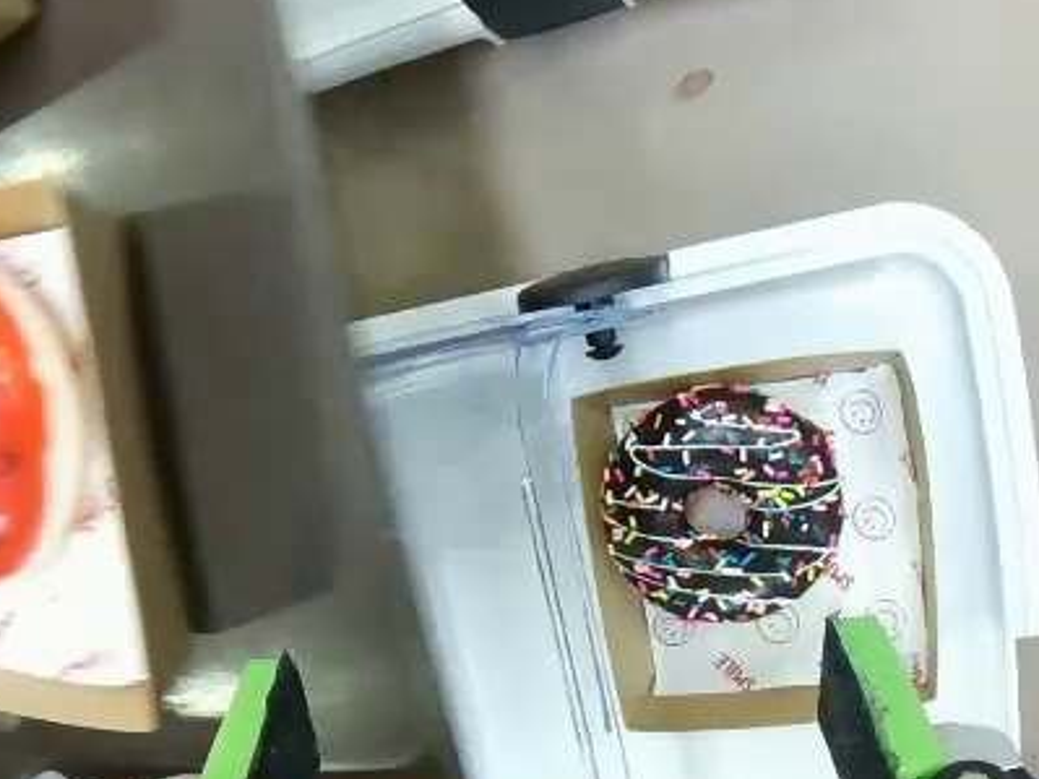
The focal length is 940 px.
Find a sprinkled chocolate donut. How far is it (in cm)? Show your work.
Position in the image: (725, 488)
Endpoints: (602, 504), (839, 504)
Apparent span = 839 - 602 = 237 px
Real span ≈ 9.0 cm
Distance = focal length · real span / apparent span = 940 · 9.0 / 237 = 35.7 cm
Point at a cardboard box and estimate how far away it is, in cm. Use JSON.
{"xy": [24, 207], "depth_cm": 19.0}
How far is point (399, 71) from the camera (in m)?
0.41
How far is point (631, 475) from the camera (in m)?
0.35
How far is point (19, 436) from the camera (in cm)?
19.6
